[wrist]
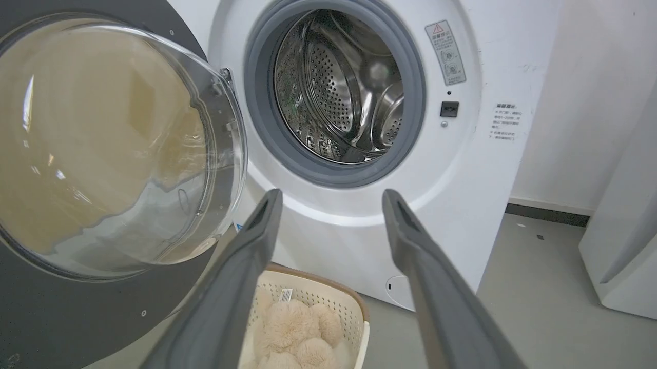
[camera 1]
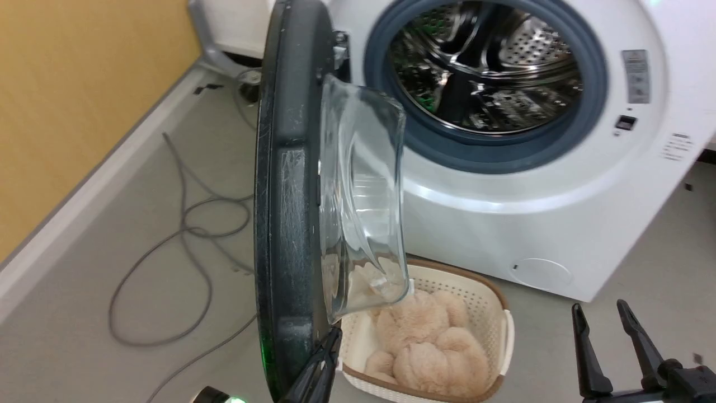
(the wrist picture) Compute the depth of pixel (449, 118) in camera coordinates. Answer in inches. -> 14 inches
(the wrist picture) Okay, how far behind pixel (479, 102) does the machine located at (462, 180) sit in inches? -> 2 inches
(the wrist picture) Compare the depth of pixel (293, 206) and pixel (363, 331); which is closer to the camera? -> Pixel (363, 331)
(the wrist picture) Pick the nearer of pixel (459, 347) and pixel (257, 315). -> Pixel (459, 347)
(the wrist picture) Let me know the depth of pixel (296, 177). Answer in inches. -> 22 inches
